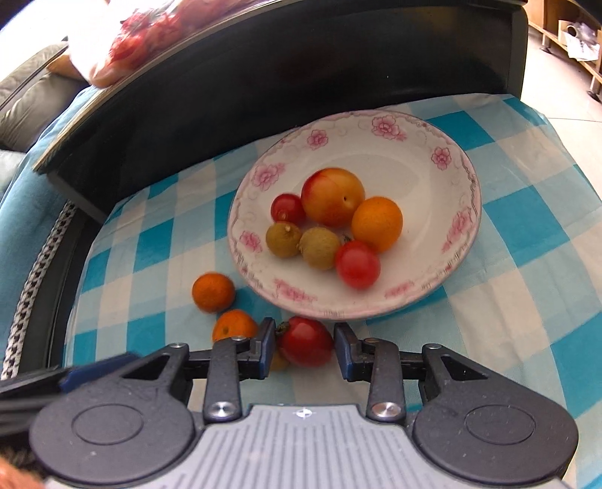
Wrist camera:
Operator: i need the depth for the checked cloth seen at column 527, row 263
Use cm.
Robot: Close to 14.5 centimetres.
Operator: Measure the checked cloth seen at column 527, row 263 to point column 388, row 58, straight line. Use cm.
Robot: Close to 21.3 centimetres.
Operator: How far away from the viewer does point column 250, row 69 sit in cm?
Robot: Roughly 21.3 centimetres from the viewpoint.
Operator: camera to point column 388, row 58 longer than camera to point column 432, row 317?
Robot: yes
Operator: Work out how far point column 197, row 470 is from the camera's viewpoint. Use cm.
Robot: Roughly 3.8 centimetres from the viewpoint.
